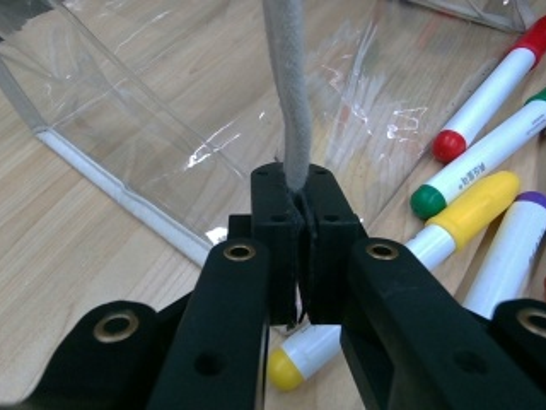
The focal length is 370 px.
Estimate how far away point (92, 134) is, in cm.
23.1
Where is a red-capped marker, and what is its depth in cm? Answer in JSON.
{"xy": [459, 132], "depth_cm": 18.4}
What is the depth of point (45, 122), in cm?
24.0
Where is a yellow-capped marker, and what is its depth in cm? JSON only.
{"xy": [485, 200], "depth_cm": 15.8}
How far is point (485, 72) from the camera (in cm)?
22.4
